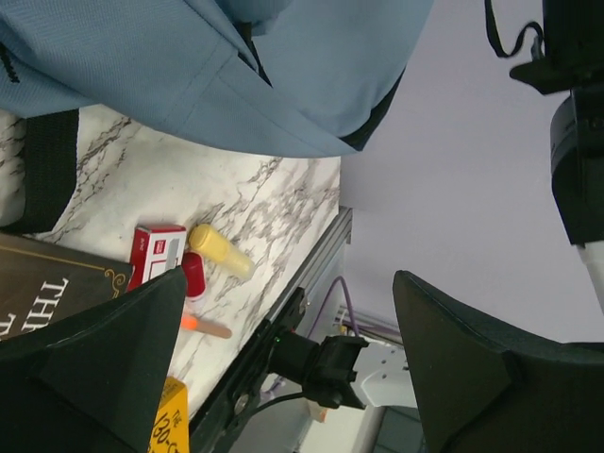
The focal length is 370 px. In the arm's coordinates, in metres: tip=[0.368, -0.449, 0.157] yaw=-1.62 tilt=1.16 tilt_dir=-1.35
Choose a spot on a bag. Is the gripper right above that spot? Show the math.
Bag: pixel (283, 75)
Where the gripper would land: (69, 208)
Gap right in the picture ≈ 0.155 m
Gap up in the picture ≈ 0.037 m
Picture right, in the arm's axes = (cos(yaw), sin(yaw)) = (cos(-1.62), sin(-1.62)) = (-0.049, -0.999)
Picture up, in the arm's axes = (-sin(yaw), cos(yaw)) = (0.999, -0.049)
Move = gap right × picture right + gap up × picture up = 0.155 × (-0.049, -0.999) + 0.037 × (0.999, -0.049) = (0.029, -0.157) m
Goal = tip + move = (0.368, -0.449) + (0.029, -0.157) = (0.397, -0.606) m
Distance to move = √(0.029² + (-0.157)²) = 0.160 m
Lined up (within 0.02 m)? 0.160 ≥ 0.02, so no
